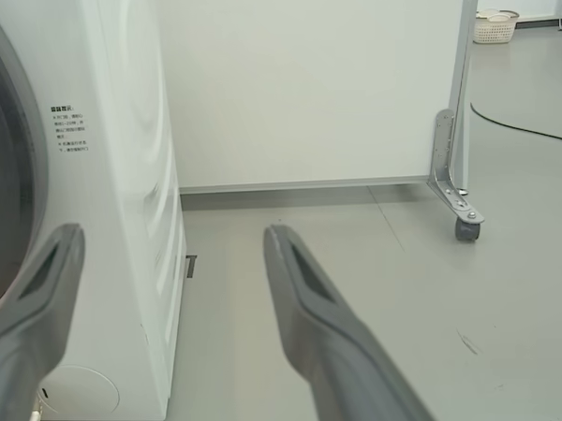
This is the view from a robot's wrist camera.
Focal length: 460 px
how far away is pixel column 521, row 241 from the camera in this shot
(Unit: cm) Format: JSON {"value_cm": 86.8}
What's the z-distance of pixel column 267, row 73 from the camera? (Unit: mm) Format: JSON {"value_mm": 929}
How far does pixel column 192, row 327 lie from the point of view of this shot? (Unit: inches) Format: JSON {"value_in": 31.2}
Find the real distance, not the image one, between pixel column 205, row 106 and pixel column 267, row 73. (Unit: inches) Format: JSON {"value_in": 5.4}
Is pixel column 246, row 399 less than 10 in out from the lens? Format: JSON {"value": false}
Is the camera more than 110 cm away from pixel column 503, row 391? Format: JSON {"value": false}
